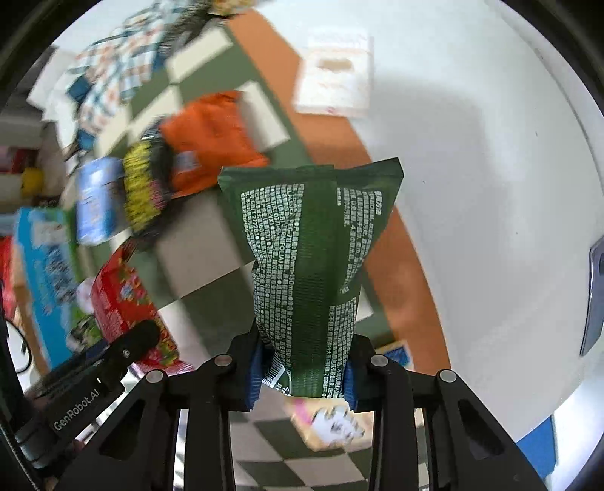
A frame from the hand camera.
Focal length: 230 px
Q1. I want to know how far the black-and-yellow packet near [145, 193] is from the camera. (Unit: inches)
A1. The camera is 5.9 inches from the black-and-yellow packet near [145, 193].

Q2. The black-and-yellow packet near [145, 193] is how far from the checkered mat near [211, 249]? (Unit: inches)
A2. Around 2.9 inches, point to point.

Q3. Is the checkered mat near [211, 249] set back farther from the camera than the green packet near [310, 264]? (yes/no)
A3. yes

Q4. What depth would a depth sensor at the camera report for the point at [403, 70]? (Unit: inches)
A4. I'd say 4.8 inches.

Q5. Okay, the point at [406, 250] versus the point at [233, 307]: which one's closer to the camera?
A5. Should be the point at [406, 250].

